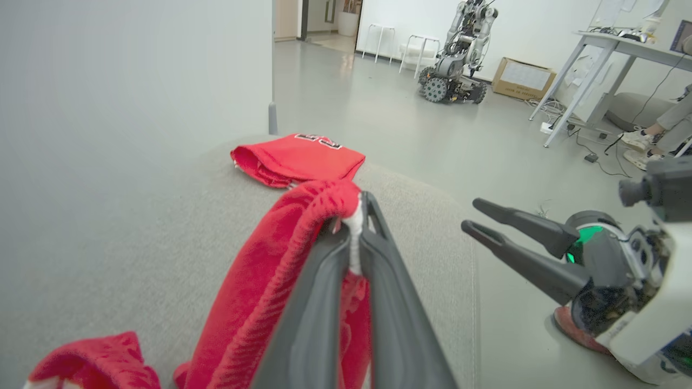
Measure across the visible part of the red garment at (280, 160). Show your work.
True size ≈ 23.7 cm
Edges: (237, 166), (358, 152)
Apparent size = √((358 − 237)² + (166 − 152)²) = 122 px
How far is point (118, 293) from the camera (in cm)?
24.1
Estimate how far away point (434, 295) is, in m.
0.314
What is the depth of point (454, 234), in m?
0.418
